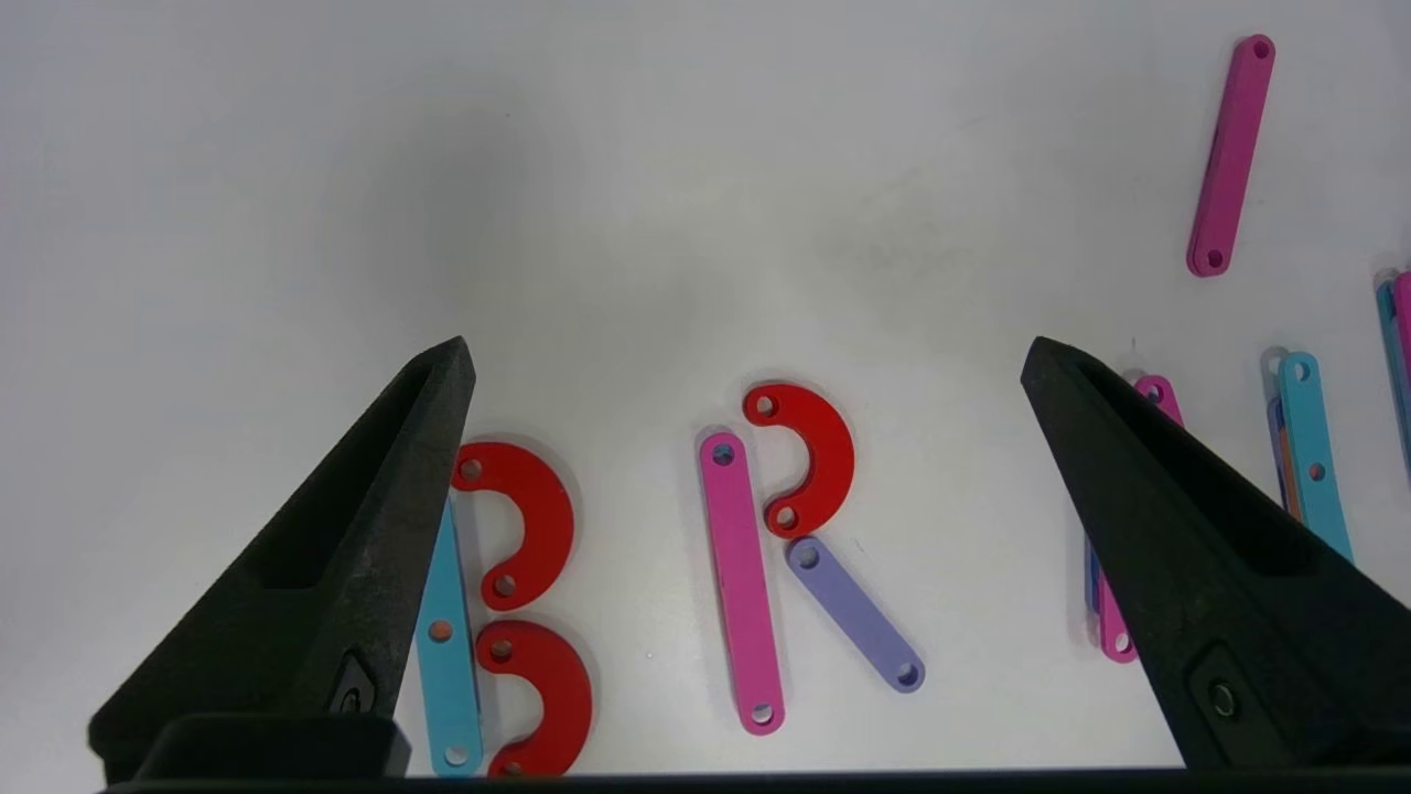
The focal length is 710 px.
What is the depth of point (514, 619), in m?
0.300
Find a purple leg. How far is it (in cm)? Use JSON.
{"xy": [857, 613], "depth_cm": 31.8}
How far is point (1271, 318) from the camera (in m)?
0.359
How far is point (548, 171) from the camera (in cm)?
31.3
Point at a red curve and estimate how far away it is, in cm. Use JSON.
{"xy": [820, 458], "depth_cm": 31.7}
